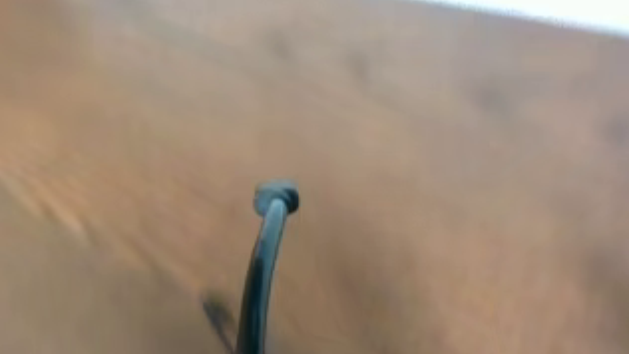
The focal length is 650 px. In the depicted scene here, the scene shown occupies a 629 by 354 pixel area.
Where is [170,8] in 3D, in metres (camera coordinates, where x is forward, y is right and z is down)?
(0.664, -0.148, -0.170)

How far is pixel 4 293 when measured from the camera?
464 mm

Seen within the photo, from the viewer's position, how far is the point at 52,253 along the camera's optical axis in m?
0.482

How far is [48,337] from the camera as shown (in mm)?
431

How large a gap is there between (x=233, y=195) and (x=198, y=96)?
0.125m

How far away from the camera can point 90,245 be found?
48.0 cm

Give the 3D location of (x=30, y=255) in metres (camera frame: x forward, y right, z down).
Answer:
(0.484, -0.224, 0.061)

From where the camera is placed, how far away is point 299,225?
1.497ft

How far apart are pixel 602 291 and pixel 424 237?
106 millimetres

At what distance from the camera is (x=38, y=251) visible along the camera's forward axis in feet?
1.594

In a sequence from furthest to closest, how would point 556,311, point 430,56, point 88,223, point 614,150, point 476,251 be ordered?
point 430,56
point 88,223
point 614,150
point 476,251
point 556,311

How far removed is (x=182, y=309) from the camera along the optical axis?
0.428 metres

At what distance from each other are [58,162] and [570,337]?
0.419 metres

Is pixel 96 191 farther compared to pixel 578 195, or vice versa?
pixel 96 191

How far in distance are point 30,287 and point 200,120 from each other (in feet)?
0.640

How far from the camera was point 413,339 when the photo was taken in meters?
0.387

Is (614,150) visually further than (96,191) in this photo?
No

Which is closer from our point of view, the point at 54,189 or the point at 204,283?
the point at 204,283

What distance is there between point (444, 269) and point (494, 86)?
0.538 ft

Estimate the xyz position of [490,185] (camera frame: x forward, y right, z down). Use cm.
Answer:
(45.1, 11.5, 0.7)

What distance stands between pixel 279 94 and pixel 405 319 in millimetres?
233

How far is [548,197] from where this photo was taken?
17.17 inches

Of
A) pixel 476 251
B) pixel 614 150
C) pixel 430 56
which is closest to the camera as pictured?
pixel 476 251
